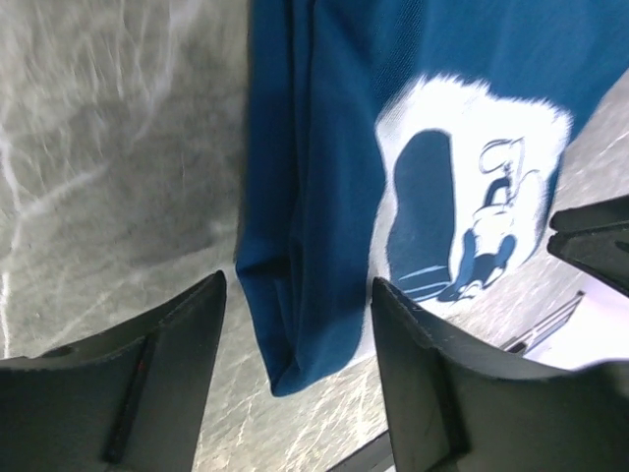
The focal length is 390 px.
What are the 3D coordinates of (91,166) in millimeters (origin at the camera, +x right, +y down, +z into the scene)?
(-71, -23, 123)

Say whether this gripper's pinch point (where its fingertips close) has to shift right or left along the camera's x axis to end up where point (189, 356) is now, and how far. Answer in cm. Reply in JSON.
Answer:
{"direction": "left", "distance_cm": 2.8}

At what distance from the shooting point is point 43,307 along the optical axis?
13.7cm

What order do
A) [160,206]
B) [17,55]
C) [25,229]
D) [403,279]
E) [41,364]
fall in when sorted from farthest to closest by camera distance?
[403,279]
[160,206]
[25,229]
[17,55]
[41,364]

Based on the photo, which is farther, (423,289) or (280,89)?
(423,289)

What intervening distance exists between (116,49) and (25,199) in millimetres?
53

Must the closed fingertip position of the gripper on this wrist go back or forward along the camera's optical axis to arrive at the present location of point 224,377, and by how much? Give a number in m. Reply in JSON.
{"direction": "forward", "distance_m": 0.070}

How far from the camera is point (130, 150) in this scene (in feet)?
0.416

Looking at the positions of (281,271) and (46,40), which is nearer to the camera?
(46,40)

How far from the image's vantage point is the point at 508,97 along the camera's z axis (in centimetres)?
17.8

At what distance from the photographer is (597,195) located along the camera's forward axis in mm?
441

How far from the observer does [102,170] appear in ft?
0.410

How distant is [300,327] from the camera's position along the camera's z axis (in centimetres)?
14.8

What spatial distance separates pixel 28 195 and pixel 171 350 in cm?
7.0

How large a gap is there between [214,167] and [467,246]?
13.1cm

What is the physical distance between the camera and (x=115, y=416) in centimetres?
6.8

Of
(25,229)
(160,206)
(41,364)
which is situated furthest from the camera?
(160,206)

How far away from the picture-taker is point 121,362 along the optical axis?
7.1 cm

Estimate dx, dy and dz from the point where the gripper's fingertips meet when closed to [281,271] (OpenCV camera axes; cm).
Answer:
(-0.8, -0.3, 1.9)

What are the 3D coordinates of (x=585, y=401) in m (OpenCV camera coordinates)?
(0.026, 0.016, 0.037)

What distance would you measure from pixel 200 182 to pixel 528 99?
16.2 cm

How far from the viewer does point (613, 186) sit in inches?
18.02

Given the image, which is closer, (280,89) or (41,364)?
(41,364)

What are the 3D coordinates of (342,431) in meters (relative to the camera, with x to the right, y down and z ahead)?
(0.028, 0.185, 0.368)

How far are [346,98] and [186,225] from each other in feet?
0.260

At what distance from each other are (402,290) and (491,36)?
0.107 metres

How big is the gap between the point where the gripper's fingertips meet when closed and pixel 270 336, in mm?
36
